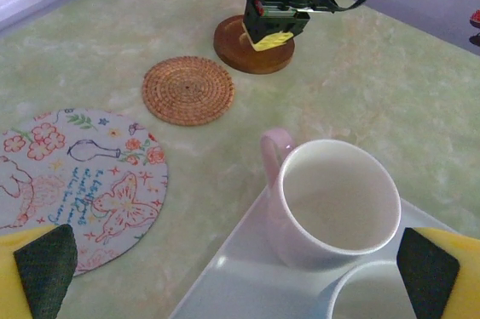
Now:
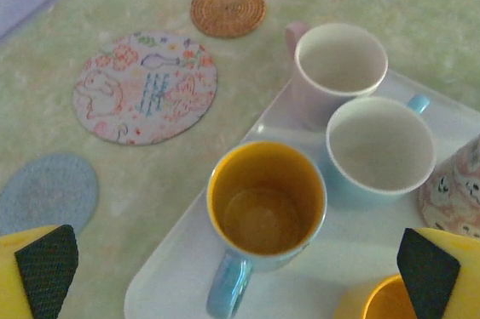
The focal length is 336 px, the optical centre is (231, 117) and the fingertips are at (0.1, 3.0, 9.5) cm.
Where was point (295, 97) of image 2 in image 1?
[272, 220]
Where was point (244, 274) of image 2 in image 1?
out of view
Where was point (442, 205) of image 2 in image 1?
out of view
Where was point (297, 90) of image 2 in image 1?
[275, 215]
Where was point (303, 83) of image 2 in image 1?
[288, 221]
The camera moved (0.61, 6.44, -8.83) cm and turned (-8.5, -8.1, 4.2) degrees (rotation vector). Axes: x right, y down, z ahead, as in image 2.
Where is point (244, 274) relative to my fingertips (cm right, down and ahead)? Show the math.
Match in image 1: out of view, so can't triangulate
Depth by eye ≈ 22.0 cm
Right of the camera = (x - centre x) * depth / focal length = (244 - 231) * 22.0 / 336 = 0.9 cm
Down from the camera = (y - centre y) * depth / focal length = (274 - 117) * 22.0 / 336 = 10.3 cm
Offset = (right, down, depth) - fingertips = (0.9, 10.3, 22.0) - (0.1, 3.0, 9.5) = (0.8, 7.3, 12.5) cm
Would the fingertips close on that exact spot? no
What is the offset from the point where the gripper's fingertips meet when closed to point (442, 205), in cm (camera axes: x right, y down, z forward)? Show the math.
Match in image 1: out of view, so can't triangulate
Depth by eye ≈ 28.6 cm
Right of the camera ≈ 18.1 cm
Down from the camera ≈ 7.6 cm
Offset = (right, down, depth) - fingertips = (18.1, 7.6, 28.6) - (0.1, 3.0, 9.5) = (18.0, 4.6, 19.1) cm
Would the fingertips close on that exact spot? no
